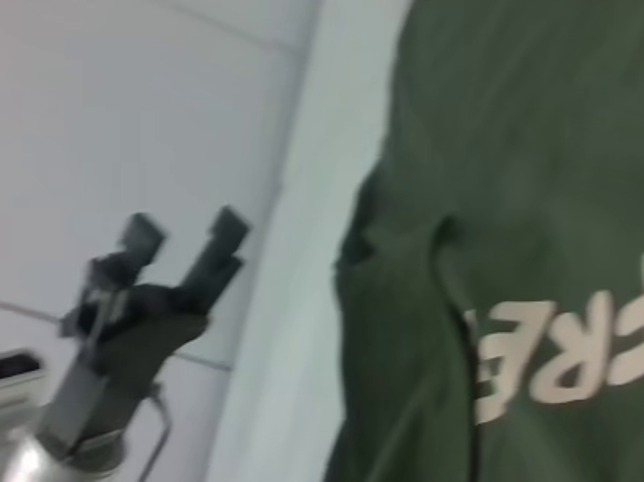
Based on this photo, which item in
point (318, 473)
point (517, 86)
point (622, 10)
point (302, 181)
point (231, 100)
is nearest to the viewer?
point (622, 10)

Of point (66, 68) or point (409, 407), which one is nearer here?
point (409, 407)

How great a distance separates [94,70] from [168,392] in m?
0.357

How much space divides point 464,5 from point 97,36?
55.2 cm

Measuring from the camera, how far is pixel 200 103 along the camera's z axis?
111.9cm

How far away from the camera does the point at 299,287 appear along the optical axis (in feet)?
2.858

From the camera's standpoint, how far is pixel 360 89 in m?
0.885

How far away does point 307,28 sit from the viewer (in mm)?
1195

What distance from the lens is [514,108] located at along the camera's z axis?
0.529 m

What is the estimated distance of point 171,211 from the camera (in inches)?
42.05

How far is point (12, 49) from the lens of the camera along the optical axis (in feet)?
3.469

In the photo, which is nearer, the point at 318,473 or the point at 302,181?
the point at 318,473

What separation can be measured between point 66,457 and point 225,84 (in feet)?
2.119

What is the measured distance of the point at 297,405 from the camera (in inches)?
29.89

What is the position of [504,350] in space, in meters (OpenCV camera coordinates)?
(0.079, 0.048, 0.420)

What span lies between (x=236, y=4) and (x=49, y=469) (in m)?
0.729

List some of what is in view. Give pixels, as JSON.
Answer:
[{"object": "gap plainly", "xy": [189, 244]}]

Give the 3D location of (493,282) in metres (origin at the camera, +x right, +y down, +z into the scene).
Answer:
(0.082, 0.020, 0.462)
